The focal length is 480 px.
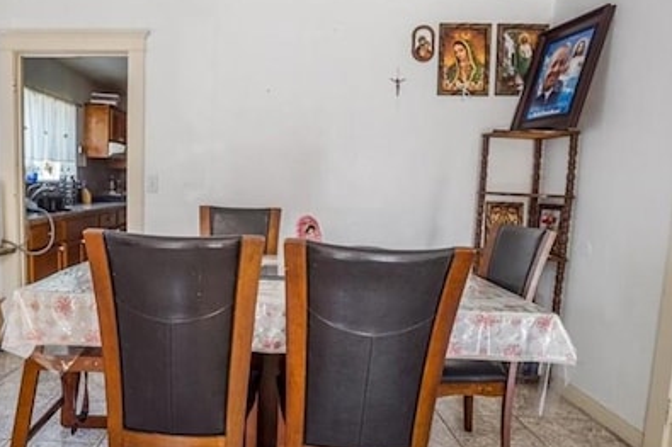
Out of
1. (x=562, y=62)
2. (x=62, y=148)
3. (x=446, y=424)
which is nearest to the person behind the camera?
(x=446, y=424)

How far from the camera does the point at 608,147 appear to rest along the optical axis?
2.58 metres

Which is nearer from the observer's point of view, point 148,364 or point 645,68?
point 148,364

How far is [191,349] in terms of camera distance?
3.97 feet

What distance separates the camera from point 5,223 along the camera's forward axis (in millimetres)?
2826

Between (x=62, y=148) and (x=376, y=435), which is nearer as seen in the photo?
(x=376, y=435)

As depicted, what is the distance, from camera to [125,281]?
115 cm

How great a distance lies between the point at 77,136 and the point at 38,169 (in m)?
1.05

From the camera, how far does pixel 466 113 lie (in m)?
3.10

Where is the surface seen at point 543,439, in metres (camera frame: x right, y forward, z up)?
(0.90, 2.27, -0.96)

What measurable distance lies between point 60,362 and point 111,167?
196 inches

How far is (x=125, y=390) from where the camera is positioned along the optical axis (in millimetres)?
1234

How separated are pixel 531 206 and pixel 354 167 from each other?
1.08m

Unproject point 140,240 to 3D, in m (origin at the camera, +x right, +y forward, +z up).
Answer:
(-0.47, 1.10, -0.04)

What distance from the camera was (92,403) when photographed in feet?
7.28

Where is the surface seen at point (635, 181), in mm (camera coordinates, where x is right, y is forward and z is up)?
(1319, 2389, 189)

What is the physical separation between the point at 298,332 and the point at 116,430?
0.60 metres

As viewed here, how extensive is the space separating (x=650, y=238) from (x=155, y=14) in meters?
2.82

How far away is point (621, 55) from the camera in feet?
8.23

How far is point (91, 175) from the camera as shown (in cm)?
526

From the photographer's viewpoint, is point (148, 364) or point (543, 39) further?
point (543, 39)

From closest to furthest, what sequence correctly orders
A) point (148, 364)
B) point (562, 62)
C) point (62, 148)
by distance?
point (148, 364), point (562, 62), point (62, 148)

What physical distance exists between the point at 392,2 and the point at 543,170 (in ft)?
4.50
